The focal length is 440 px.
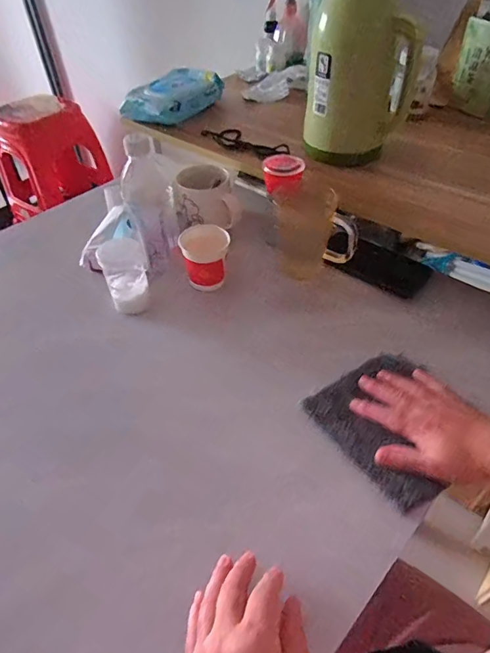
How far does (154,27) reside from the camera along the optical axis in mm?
1518

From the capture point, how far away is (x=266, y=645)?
0.954 ft

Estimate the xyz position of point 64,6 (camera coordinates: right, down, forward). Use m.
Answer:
(-0.669, -1.185, 1.633)

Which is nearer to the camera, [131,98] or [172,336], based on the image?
[172,336]

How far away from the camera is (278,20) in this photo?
1087 mm

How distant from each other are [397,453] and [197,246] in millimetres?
360

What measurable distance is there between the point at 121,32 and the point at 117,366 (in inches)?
61.91

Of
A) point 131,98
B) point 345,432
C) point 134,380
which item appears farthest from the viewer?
point 131,98

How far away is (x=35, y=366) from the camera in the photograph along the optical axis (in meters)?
0.55

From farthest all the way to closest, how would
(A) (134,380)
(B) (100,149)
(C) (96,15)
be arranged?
(B) (100,149) > (C) (96,15) > (A) (134,380)

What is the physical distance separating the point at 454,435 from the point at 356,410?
0.10 meters

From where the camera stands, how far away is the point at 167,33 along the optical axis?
4.957ft

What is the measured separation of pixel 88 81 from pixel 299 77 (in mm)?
1218

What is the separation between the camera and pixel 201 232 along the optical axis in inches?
24.18

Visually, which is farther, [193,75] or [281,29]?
[281,29]

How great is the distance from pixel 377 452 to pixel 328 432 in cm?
5.2

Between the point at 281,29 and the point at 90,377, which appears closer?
the point at 90,377

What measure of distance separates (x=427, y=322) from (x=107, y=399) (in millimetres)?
555

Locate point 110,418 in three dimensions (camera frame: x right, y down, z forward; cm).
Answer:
(-14.9, 10.1, 48.7)

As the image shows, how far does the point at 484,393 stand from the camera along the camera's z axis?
2.508ft

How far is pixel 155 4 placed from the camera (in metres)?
1.46

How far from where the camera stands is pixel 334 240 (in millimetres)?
659

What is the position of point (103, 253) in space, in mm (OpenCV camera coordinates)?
(-182, -94, 566)
